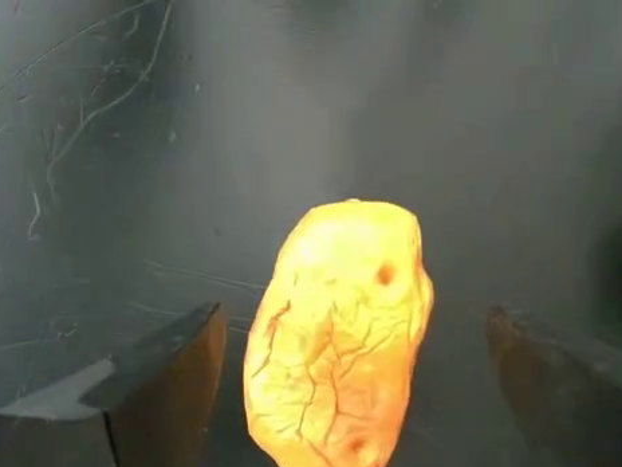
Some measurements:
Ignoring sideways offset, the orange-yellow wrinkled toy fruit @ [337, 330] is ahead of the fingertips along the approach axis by 1 cm.
